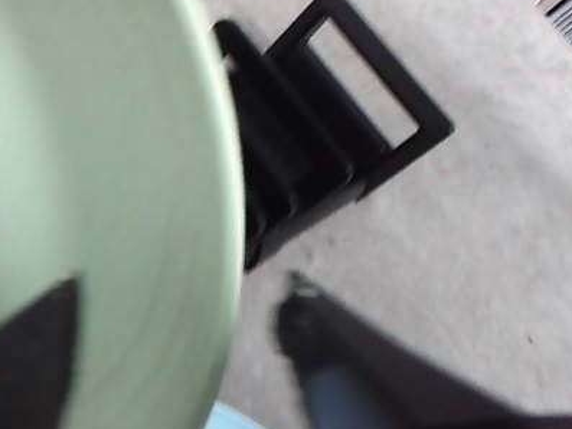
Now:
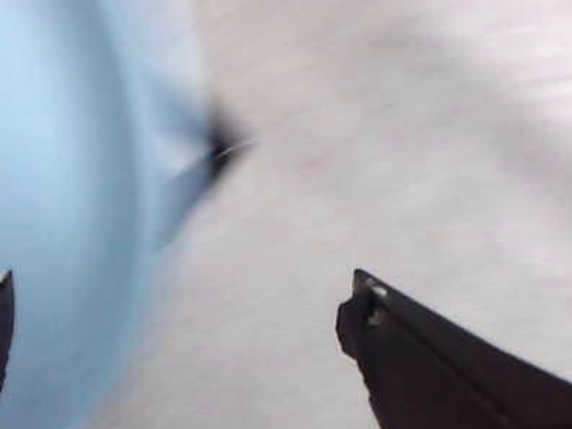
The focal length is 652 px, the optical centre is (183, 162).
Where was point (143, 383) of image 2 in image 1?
[346, 289]
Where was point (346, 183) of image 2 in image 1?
[463, 191]
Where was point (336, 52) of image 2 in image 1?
[449, 96]
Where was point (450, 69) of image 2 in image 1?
[526, 129]
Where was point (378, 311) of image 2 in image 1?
on the gripper
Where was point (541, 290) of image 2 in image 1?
out of view
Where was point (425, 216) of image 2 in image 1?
[516, 229]
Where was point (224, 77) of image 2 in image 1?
[377, 94]
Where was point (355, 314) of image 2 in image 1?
on the gripper
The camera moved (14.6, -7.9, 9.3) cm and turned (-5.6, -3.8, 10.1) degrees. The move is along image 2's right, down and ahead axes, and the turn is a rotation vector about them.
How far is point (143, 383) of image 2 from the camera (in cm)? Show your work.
Match in image 1: (346, 289)
Lens distortion: small
Corrected for the turn = (346, 289) rotated by (5.6, 3.8, -10.1) degrees = (405, 192)
Parallax in x = 405 − 143 = 262 px
Pixels from centre = 405 − 183 = 222 px
Depth = (focal length × move right − pixels from centre × move ahead) ÷ parallax = (652 × 14.6 − 222 × 9.3) ÷ 262 = (9519.2 − 2064.6) ÷ 262 = 7454.6 ÷ 262 = 28.5 cm
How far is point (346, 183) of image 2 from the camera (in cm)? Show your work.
Match in image 1: (463, 191)
Lens distortion: small
Corrected for the turn = (463, 191) rotated by (5.6, 3.8, -10.1) degrees = (512, 72)
Parallax in x = 512 − 346 = 166 px
Pixels from centre = 512 − 183 = 329 px
Depth = (focal length × move right − pixels from centre × move ahead) ÷ parallax = (652 × 14.6 − 329 × 9.3) ÷ 166 = (9519.2 − 3059.7) ÷ 166 = 6459.5 ÷ 166 = 38.9 cm
